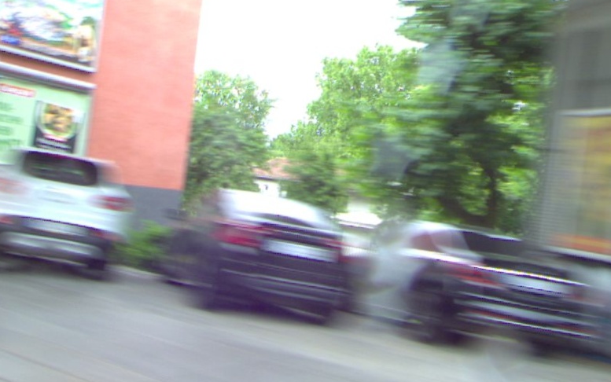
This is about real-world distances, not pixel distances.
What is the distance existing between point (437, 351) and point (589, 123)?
3804mm

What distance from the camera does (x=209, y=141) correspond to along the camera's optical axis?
116 feet

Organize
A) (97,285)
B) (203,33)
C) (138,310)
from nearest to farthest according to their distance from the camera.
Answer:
(138,310) → (97,285) → (203,33)

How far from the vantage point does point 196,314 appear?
8.48m

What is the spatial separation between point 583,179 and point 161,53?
19206 mm

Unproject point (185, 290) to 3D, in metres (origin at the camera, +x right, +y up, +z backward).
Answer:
(-1.71, -1.35, -10.83)

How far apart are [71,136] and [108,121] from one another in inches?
65.8

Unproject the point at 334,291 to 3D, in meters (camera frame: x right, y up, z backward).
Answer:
(0.31, -1.06, -8.56)

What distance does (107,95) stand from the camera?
25371 mm

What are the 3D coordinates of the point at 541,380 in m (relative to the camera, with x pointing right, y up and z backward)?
(2.39, -1.86, -8.13)

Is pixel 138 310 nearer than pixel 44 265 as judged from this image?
Yes

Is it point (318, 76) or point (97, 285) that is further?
point (318, 76)

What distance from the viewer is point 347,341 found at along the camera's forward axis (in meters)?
8.52

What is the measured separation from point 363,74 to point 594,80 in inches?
2474

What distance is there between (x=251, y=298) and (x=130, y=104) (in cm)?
1852

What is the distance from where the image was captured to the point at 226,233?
332 inches

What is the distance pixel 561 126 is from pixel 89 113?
17.1 metres

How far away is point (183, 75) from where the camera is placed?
92.4 ft

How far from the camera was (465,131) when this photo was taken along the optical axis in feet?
69.7

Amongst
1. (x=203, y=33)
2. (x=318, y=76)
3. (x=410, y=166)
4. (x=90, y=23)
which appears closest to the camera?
(x=410, y=166)

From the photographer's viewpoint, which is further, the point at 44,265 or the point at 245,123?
the point at 245,123

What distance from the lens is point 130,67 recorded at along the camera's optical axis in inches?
1027

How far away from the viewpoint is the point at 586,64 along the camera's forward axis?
11048 millimetres
